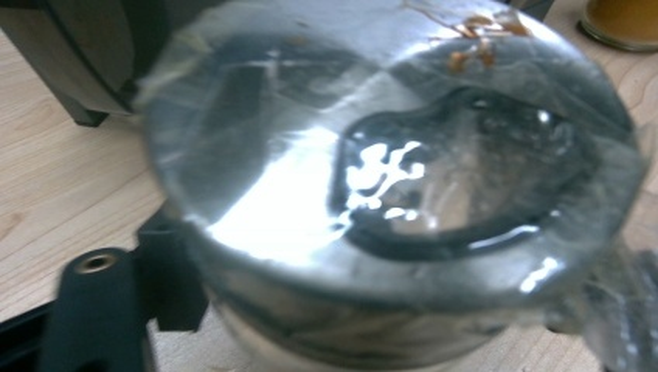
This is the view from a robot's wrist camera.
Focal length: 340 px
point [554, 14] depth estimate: 11.0 in.
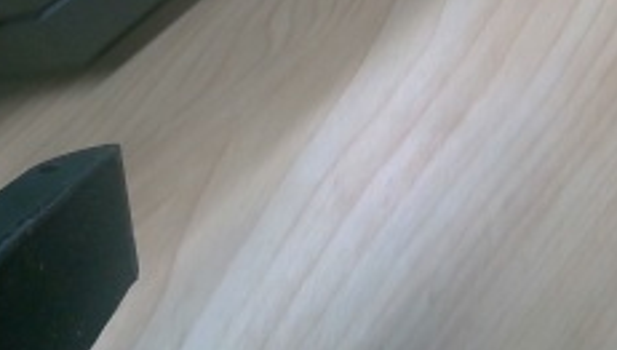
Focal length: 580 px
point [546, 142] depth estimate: 6.1 in.
